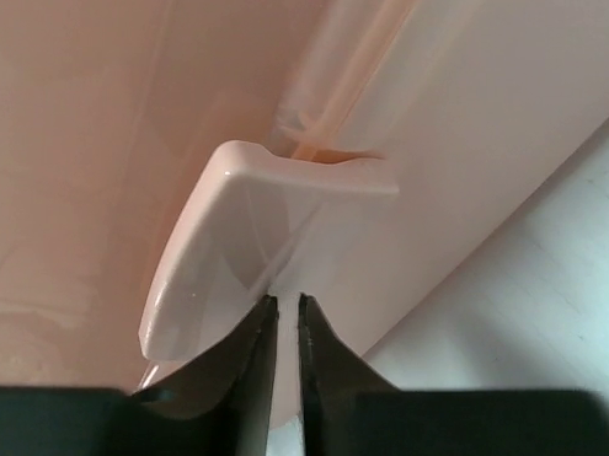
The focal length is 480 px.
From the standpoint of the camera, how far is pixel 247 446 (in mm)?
72

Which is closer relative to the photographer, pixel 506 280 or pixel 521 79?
pixel 521 79

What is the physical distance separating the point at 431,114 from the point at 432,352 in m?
0.13

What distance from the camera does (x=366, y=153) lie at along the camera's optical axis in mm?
143

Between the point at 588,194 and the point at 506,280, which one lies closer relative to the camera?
the point at 588,194

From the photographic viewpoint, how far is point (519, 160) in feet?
0.56

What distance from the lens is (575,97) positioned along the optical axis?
0.15 m

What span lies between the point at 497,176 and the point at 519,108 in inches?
1.18

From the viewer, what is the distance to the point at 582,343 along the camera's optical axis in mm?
165

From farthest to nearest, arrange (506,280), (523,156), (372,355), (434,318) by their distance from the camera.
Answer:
(372,355) > (434,318) > (506,280) > (523,156)

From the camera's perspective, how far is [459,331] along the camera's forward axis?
0.21 meters

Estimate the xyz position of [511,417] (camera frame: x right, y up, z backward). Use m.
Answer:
(0.014, -0.013, -0.032)

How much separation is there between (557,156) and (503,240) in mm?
40

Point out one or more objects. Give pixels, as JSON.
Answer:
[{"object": "latch", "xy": [247, 231]}]

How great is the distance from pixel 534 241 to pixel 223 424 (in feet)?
0.55

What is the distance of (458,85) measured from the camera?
13.6 cm

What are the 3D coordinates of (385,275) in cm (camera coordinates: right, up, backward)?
(3.5, -2.1, -20.4)

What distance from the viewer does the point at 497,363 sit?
0.19 metres
